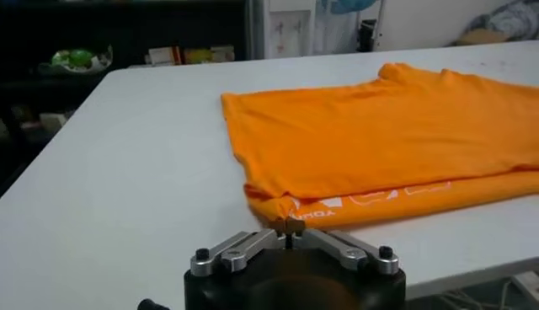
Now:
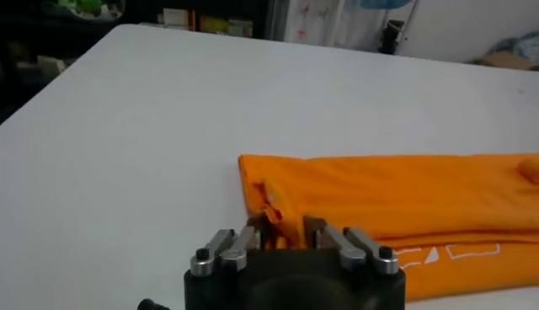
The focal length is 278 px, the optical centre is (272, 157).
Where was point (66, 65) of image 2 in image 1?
[66, 118]
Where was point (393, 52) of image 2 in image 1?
[371, 49]
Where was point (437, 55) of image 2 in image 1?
[415, 44]
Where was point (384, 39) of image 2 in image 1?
[360, 39]
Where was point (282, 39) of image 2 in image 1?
[263, 56]
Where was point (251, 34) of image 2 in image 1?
[233, 58]
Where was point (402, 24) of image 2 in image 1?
[374, 21]
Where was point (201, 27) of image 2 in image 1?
[186, 60]
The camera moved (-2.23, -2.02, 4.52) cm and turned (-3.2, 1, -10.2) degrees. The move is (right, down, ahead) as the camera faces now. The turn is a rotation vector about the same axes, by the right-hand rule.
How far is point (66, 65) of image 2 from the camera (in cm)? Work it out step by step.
In image 1: (66, 118)
Lens distortion: small
With the camera's turn undone = (66, 118) rotated by (3.2, -1, 10.2) degrees = (67, 64)
Shift in x = 67 - 66 = 1 px, too small to triangulate
Estimated depth ≈ 165.0 cm
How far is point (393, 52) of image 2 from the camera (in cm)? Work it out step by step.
In image 1: (371, 49)
Lens distortion: small
With the camera's turn undone = (371, 49) rotated by (3.2, -1, 10.2) degrees = (387, 51)
Shift in x = 387 - 393 = -6 px, too small to triangulate
Estimated depth ≈ 176.9 cm
